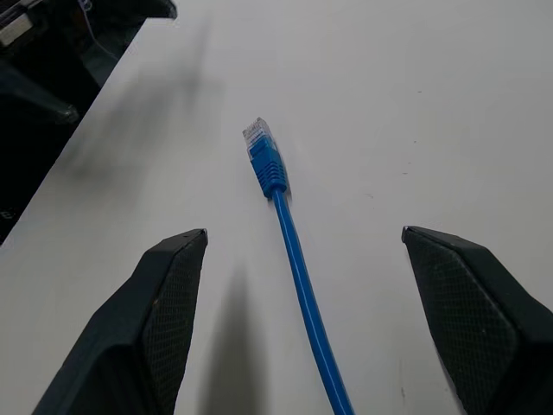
Compute the depth difference, pixel column 213, row 68 minus pixel column 360, row 337.
=> I'd say 140 millimeters.
So how far away from us is pixel column 326, row 253 in this picture?
=> I'd estimate 126 millimeters.
In terms of distance from the camera, by what margin does pixel column 104, row 136 exceed pixel column 234, row 392?
=> Depth difference is 110 millimeters.
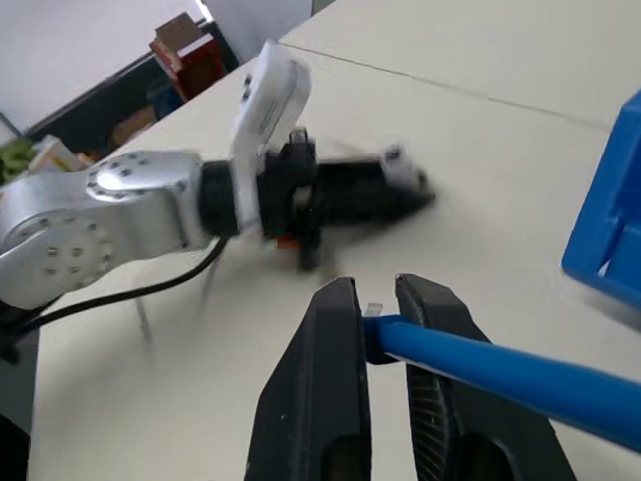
Compute the depth difference, pixel column 255, row 321 minus pixel column 244, row 113.
=> I'd say 39 millimeters.
So how far away from us is pixel column 382, row 157 in this picture?
=> I'd estimate 300 millimeters.
In terms of distance from the camera, by what margin does pixel column 54, row 382 exceed pixel column 456, row 379?
=> Depth difference is 277 millimeters.
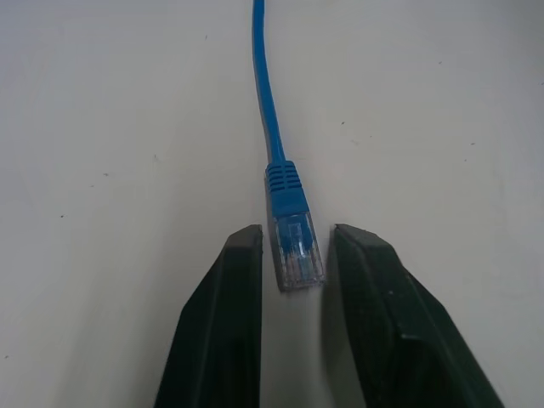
Compute the depth difference, pixel column 214, row 116 minus pixel column 147, row 288.
=> I'd say 27 millimeters.
So how far away from us is pixel column 284, row 375 in this picture?
=> I'd estimate 87 millimeters.
In terms of distance from the camera, by what margin does pixel column 371, row 158 exceed pixel column 364, row 277?
=> Depth difference is 46 millimeters.
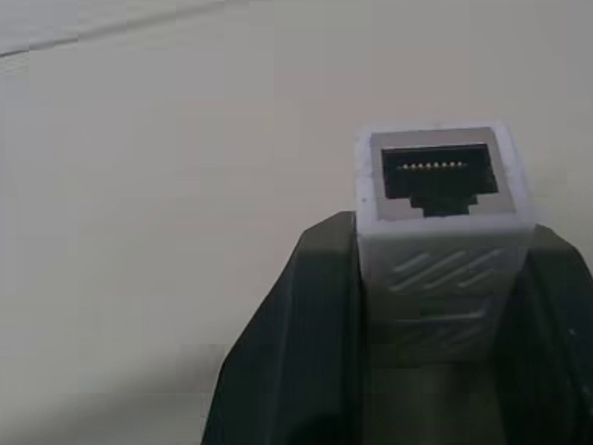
So how far away from us is the white coupler at column 443, row 205 in this picture?
=> I'd estimate 70 millimeters.
